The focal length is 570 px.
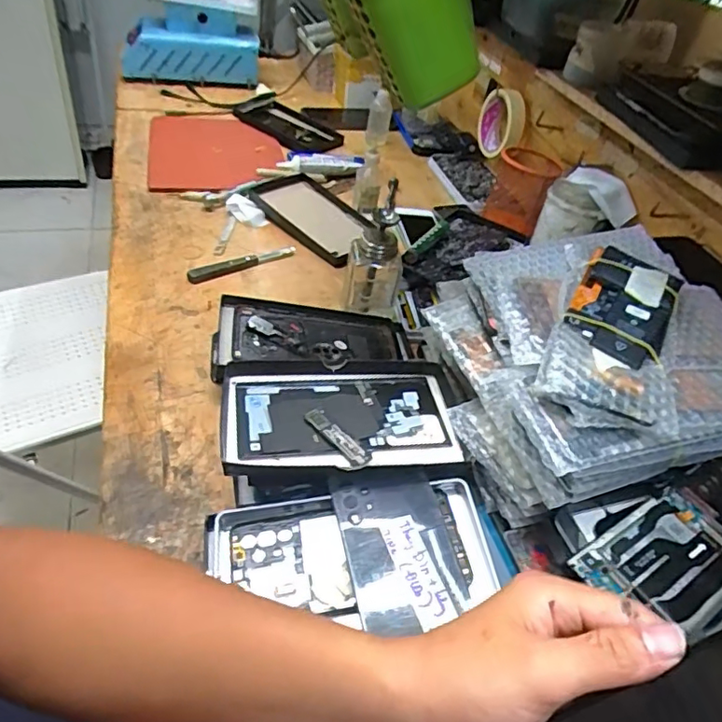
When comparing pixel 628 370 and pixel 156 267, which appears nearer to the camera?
pixel 628 370

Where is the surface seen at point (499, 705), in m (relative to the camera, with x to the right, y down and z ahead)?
(0.058, 0.144, 0.238)

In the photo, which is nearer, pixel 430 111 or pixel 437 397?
pixel 437 397

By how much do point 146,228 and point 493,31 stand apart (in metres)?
0.56

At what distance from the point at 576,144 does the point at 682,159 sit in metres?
0.25

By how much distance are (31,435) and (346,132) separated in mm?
678

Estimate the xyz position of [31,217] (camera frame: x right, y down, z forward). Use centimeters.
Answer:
(-94.7, -41.2, 161.4)

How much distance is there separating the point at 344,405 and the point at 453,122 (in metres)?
0.75

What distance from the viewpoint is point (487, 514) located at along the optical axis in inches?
17.16

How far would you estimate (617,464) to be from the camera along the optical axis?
0.35 meters

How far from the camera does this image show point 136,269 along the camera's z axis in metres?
0.61

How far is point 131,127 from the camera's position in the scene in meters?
0.82

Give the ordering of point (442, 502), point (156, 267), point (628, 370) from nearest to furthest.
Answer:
point (628, 370) → point (442, 502) → point (156, 267)

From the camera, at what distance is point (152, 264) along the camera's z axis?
625 mm

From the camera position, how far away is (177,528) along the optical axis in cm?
40.6

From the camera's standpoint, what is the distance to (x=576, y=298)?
1.312ft

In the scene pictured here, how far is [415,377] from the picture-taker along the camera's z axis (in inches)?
18.94

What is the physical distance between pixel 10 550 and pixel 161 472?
0.14 meters

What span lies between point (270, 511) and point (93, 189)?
1699 millimetres

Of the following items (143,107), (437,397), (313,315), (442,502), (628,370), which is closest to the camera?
(628,370)

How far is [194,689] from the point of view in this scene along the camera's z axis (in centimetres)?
27.5

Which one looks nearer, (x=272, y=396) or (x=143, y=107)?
(x=272, y=396)

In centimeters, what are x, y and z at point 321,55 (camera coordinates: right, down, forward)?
(-7.1, -54.6, 101.6)
